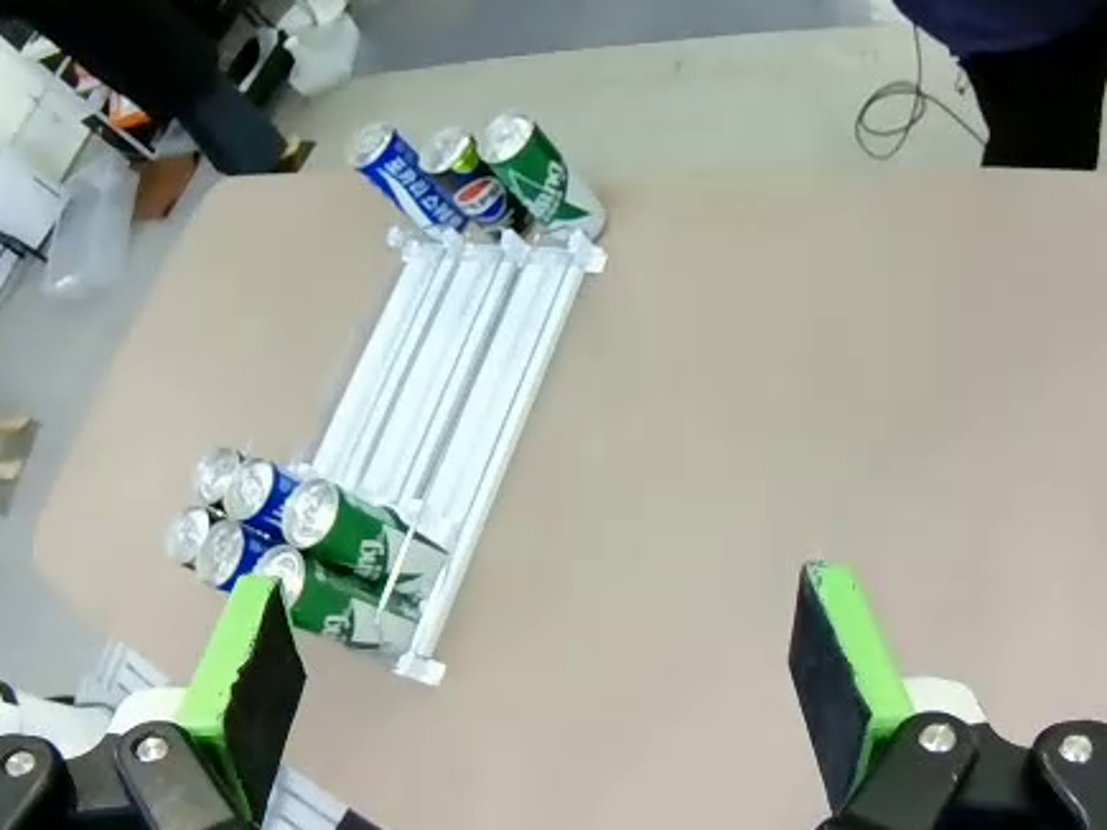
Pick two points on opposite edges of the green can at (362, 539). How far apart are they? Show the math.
Physical span ~ 5.1 cm
Opposite edges: (347, 571), (378, 506)
Span in pixels = sqrt((378 - 347)**2 + (571 - 506)**2) = 72 px
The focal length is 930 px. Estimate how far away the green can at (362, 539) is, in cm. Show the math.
Depth = focal length * physical span / span in pixels = 930 * 5.1 / 72 = 65.9 cm
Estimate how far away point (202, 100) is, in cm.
260.8
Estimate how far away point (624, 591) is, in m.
0.62
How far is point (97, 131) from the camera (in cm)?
341.0
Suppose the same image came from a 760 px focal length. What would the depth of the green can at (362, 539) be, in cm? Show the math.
Depth = focal length * physical span / span in pixels = 760 * 5.1 / 72 = 53.8 cm
